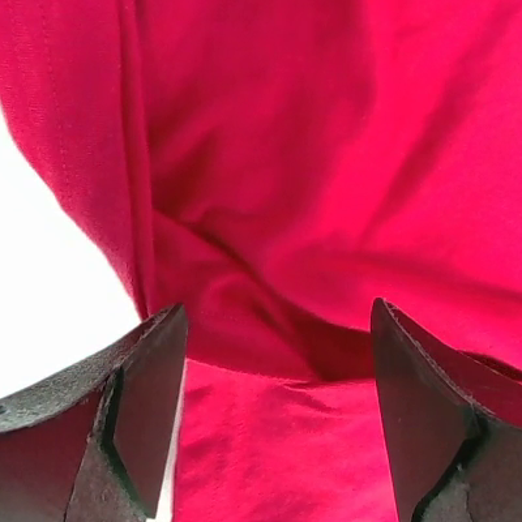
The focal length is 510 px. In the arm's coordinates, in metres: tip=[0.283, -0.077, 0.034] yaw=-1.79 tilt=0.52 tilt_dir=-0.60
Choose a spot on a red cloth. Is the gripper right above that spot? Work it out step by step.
Red cloth: at (292, 132)
Spot straight below the gripper: (264, 288)
Offset right in the image ≈ 0.010 m
Offset up in the image ≈ 0.049 m
Image right, in the arm's axes = (cos(yaw), sin(yaw)) = (cos(-1.79), sin(-1.79)) = (-0.217, -0.976)
Image up, in the arm's axes = (-sin(yaw), cos(yaw)) = (0.976, -0.217)
Move = offset right × image right + offset up × image up = 0.010 × (-0.217, -0.976) + 0.049 × (0.976, -0.217) = (0.046, -0.020) m
Target = tip + move = (0.283, -0.077) + (0.046, -0.020) = (0.329, -0.097) m
Length of the move = √(0.046² + (-0.020)²) = 0.050 m
Lined up (within 0.02 m)? 0.050 ≥ 0.02, so no
